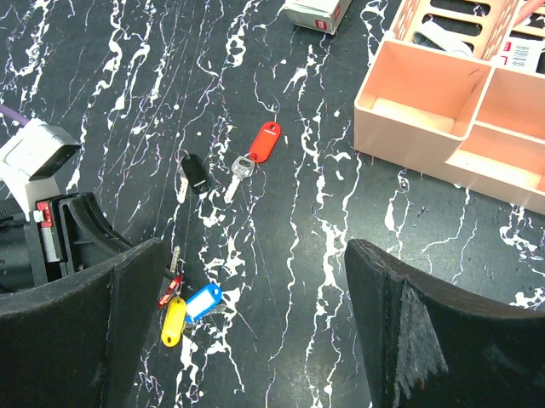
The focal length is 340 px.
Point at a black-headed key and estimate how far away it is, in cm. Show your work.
Location: (195, 172)
Opposite edges: (186, 155), (203, 192)
Span in the image = sqrt((203 - 186)**2 + (192 - 155)**2) = 41 px
Actual span ~ 4.7 cm
Depth = focal length * actual span / span in the image = 340 * 4.7 / 41 = 39.0 cm
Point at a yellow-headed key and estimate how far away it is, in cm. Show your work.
Location: (174, 321)
Opposite edges: (168, 347), (180, 297)
Span in the image = sqrt((180 - 168)**2 + (347 - 297)**2) = 51 px
Actual span ~ 5.0 cm
Depth = focal length * actual span / span in the image = 340 * 5.0 / 51 = 33.3 cm
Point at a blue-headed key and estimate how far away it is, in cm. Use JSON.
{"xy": [203, 302], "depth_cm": 33.6}
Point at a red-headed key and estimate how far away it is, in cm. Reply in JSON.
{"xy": [265, 141], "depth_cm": 35.8}
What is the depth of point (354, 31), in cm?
36.6
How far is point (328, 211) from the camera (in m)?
0.331
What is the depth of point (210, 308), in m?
0.334
